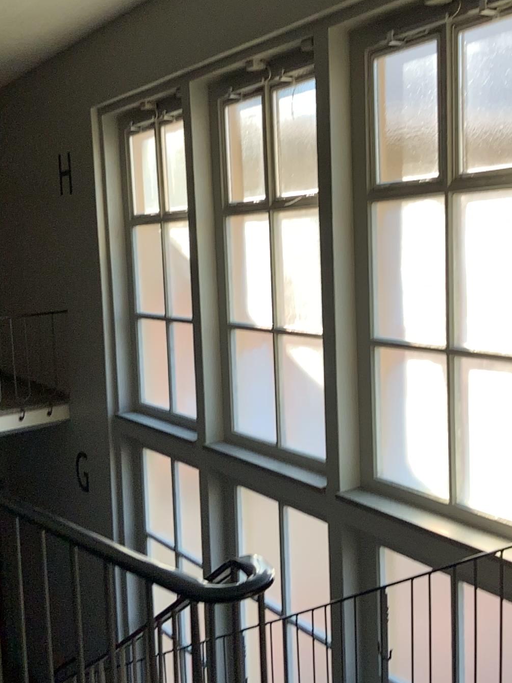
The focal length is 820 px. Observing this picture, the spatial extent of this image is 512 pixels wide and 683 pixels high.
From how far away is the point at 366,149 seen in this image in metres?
4.70

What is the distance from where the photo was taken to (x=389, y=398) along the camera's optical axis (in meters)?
4.73

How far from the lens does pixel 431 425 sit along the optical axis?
4.41 meters

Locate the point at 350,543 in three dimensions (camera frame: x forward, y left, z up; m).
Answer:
(4.93, -0.58, -1.22)

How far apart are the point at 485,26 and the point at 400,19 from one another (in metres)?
0.54

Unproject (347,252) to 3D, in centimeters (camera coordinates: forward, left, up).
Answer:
(479, -54, 52)

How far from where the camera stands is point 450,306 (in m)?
4.19

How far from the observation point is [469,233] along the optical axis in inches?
162

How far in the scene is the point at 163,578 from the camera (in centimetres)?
158

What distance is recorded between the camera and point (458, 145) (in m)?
4.07

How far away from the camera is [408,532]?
4.39 metres

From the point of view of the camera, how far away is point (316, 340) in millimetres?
4984

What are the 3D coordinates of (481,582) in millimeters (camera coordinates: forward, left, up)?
(3945, -1095, -1170)
